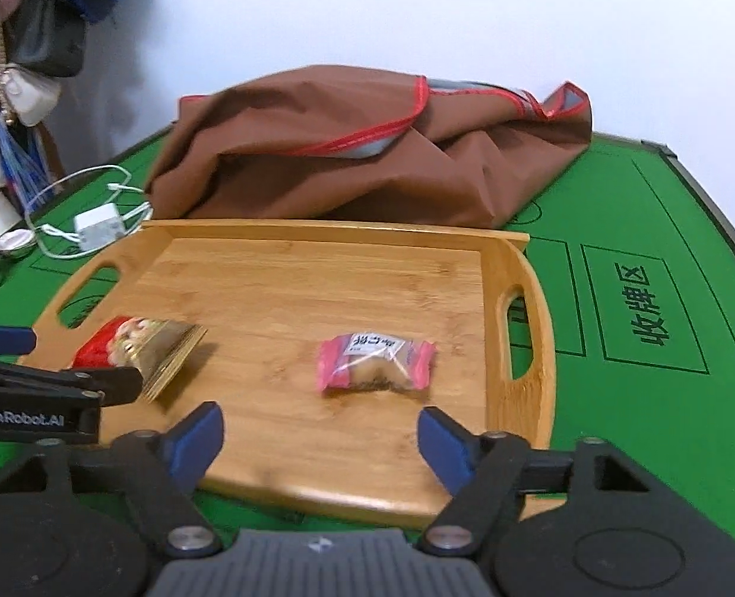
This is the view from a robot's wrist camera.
Need depth of point column 576, row 318 from the camera. [meters] Reply in plain English.

Looking through the camera, point column 576, row 318 is about 0.32 metres away.

Find the depth of point column 609, row 406. [meters] Reply in plain English.

Relative to the camera, point column 609, row 406 sits at a depth of 0.25 metres.

Is point column 643, row 199 in front of point column 423, row 2, as seen from the camera? Write 1 for yes and 0 for no.

1

